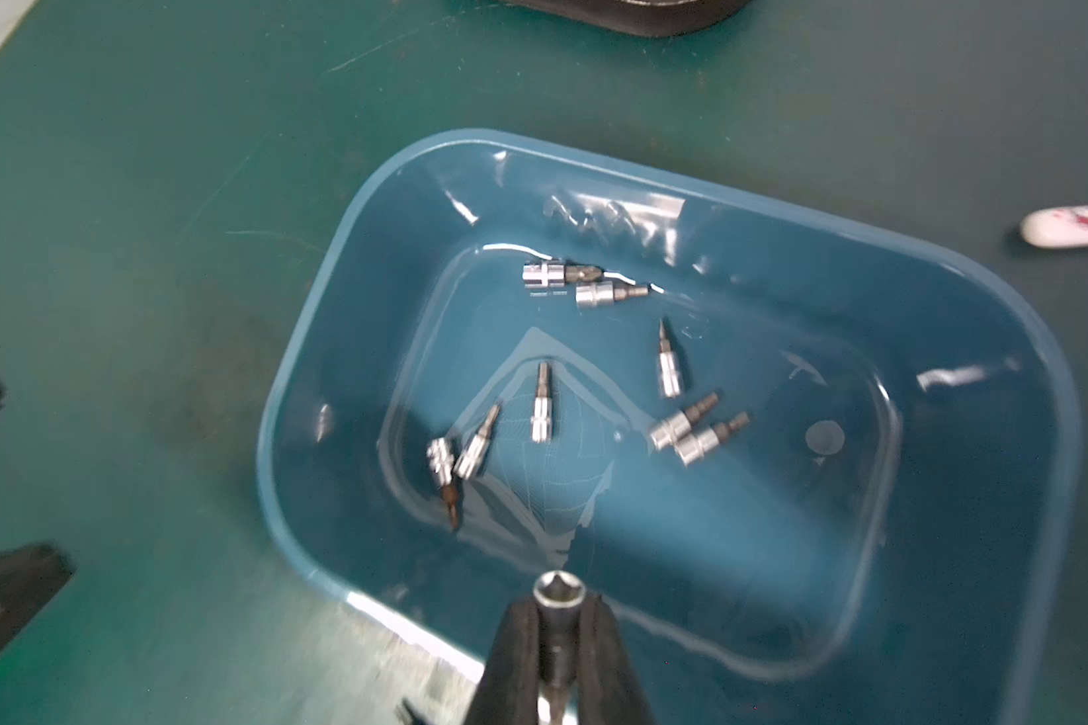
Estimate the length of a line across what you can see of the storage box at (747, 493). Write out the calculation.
True size ≈ 25.4 cm
Edges: (280, 364), (1054, 578)
Apparent size = √((1054 - 280)² + (578 - 364)²) = 803 px
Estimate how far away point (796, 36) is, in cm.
23.5
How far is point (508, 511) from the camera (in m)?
0.21
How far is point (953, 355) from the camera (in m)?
0.16
